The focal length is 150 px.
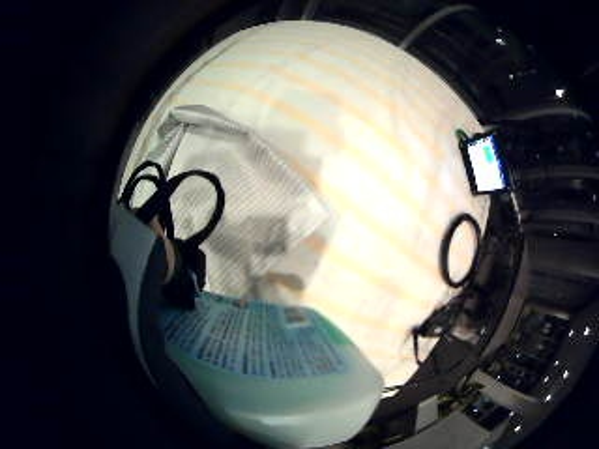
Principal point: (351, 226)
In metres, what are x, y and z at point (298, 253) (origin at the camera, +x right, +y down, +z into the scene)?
(-0.063, 0.032, 0.175)

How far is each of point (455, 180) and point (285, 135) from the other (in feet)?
1.04

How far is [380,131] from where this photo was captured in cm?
20.2

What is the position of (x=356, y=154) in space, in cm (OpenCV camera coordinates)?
(0.7, -9.7, 19.1)

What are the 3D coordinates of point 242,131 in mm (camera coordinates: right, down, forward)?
(-135, -117, 133)

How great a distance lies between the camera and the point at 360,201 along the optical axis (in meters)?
0.20

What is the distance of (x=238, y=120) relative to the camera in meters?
0.13

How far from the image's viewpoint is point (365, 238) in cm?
20.0

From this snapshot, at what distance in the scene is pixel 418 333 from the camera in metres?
0.24

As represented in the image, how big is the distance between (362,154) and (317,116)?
8.3cm

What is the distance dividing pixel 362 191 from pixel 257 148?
0.14 metres

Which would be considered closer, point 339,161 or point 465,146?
point 339,161

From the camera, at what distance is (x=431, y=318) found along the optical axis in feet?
0.81

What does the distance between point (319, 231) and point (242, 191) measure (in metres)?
0.10

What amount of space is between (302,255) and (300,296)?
0.06 metres

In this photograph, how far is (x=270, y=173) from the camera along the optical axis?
0.508ft

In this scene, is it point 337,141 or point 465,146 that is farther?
point 465,146

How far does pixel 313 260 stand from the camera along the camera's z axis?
0.18 metres

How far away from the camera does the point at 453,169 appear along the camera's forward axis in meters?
0.26

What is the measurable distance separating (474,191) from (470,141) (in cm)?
11.8

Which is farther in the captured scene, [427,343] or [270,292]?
[427,343]
